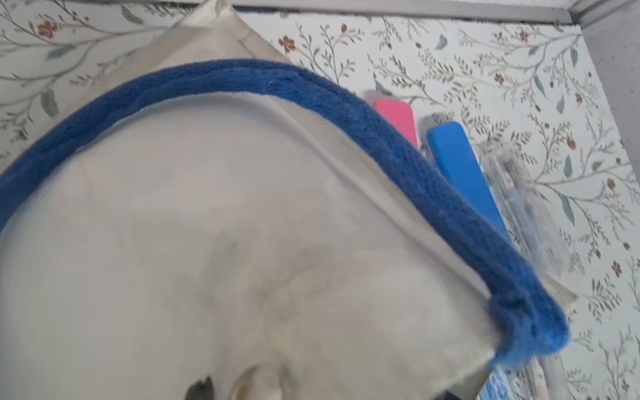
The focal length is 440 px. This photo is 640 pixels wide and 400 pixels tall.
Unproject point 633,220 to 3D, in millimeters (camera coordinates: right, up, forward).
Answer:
(391, -19, 671)

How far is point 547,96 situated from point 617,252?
0.20 m

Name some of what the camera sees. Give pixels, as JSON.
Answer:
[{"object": "canvas bag", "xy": [138, 258]}]

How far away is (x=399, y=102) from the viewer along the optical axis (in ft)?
1.59

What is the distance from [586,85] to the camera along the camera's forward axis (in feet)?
2.26

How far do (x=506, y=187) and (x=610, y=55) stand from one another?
0.38 meters

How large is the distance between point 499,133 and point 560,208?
0.371 feet

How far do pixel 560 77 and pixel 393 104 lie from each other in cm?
30.7

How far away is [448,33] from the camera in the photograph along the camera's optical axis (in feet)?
1.86

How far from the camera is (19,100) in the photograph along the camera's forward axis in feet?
1.01

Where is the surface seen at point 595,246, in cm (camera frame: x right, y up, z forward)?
(32.1, -4.8, 62.1)

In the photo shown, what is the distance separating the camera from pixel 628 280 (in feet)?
2.11

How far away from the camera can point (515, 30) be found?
0.64m

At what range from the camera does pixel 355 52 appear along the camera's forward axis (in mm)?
487

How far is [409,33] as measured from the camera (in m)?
0.54
